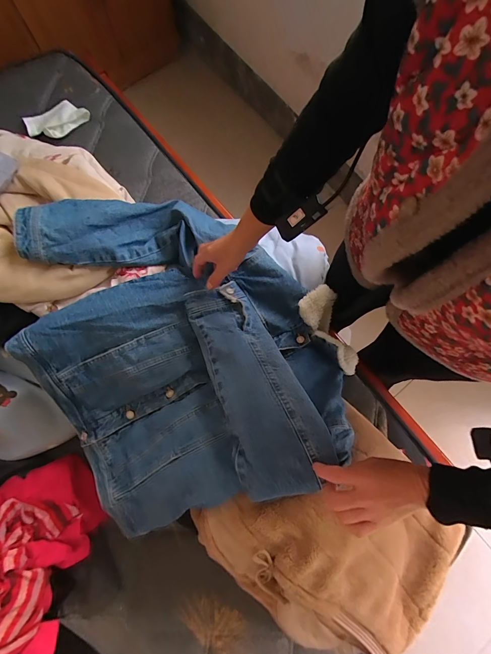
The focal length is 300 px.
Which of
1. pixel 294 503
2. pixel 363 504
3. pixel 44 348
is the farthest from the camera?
pixel 44 348

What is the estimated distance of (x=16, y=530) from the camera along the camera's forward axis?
23.35 inches

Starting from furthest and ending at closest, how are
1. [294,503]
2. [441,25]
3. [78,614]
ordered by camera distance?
1. [78,614]
2. [294,503]
3. [441,25]

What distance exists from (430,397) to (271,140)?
1.418 meters

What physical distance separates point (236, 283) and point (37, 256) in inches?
15.27

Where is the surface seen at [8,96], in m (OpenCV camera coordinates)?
(-0.704, -0.683, 0.896)

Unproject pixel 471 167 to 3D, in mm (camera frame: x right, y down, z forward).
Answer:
(120, -85, 161)

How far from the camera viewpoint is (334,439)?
0.513 m

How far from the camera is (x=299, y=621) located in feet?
1.623

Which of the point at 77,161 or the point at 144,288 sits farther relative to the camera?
the point at 77,161

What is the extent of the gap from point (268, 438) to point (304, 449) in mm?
54

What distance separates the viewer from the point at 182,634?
636 mm

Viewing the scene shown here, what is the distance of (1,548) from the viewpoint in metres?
0.563

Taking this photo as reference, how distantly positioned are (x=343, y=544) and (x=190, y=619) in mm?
415

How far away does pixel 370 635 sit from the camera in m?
0.484

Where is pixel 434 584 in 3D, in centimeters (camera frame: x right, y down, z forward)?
(32.2, 43.9, 51.5)

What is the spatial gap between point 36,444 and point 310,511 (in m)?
0.598

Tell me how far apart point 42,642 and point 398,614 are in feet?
2.191

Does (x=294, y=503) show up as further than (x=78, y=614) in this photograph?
No

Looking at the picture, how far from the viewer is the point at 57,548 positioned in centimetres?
61.8

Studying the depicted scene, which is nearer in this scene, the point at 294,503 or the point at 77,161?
the point at 294,503

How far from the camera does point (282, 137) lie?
5.128 ft

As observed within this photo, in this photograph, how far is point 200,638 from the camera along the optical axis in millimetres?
635
